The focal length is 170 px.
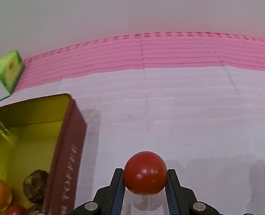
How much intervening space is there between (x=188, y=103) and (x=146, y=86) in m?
0.068

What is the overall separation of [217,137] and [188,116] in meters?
0.045

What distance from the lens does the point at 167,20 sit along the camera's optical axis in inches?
14.55

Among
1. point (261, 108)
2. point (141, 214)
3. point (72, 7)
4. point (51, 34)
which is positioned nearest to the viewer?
point (141, 214)

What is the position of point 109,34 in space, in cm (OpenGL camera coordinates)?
(-5.8, 18.4, -40.2)

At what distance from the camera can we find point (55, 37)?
0.401 meters

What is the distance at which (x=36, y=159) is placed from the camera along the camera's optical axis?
0.619ft

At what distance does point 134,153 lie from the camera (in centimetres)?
18.1

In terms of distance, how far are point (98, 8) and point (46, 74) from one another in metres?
0.193

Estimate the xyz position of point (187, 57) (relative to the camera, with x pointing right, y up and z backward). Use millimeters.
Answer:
(101, 97, -304)

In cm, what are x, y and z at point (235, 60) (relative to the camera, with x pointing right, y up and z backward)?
(19.9, 10.1, -28.8)

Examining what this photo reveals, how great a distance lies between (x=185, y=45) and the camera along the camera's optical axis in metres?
0.338

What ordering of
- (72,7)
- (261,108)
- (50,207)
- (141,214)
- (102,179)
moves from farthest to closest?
(72,7) > (261,108) > (102,179) > (141,214) > (50,207)

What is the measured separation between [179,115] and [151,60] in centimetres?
14.0

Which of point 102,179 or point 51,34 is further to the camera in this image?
point 51,34

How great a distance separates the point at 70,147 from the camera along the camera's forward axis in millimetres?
163

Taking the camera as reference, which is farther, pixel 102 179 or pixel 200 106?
pixel 200 106

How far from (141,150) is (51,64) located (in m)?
0.319

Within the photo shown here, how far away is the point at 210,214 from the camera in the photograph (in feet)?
0.204

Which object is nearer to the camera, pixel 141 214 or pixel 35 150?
pixel 141 214

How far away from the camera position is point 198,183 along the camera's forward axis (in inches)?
5.75

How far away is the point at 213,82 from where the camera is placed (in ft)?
0.803

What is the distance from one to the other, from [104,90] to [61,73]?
0.131 metres
